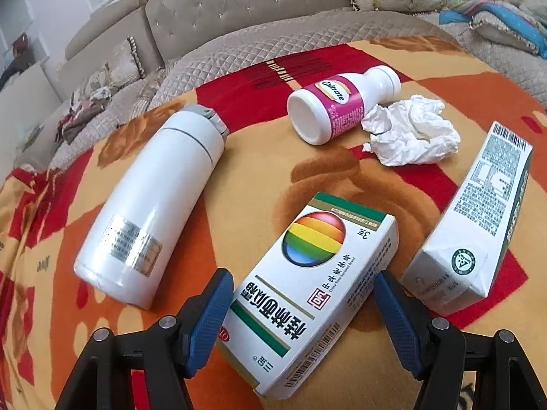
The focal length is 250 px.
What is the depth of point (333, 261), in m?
0.111
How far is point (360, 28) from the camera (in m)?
0.736
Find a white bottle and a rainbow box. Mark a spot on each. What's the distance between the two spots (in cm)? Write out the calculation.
White bottle: at (122, 258), depth ≈ 11.6 cm
Rainbow box: at (290, 311), depth ≈ 10.3 cm
Gap across the image ≈ 10.2 cm
Depth gap = 11.6 - 10.3 = 1.3 cm
Straight-line distance = √(gap across the image² + depth gap²) = √(10.2² + 1.3²) = 10.3 cm
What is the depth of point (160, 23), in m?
0.910
